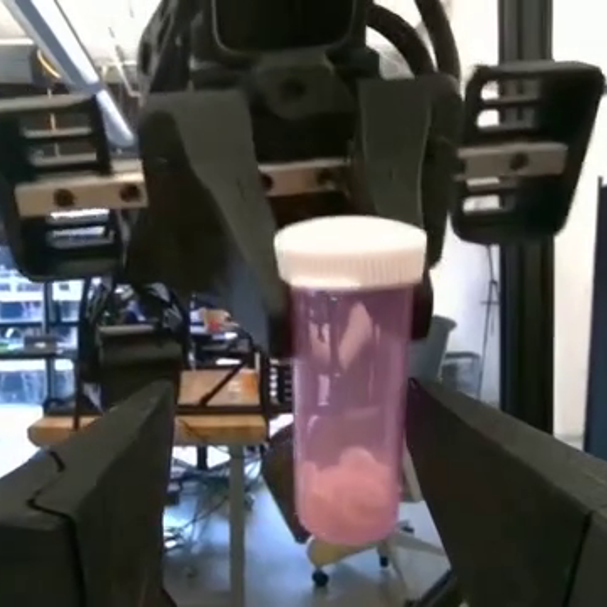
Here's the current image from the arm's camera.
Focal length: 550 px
* **side offset the pink medicine bottle:** right: 0.8 cm
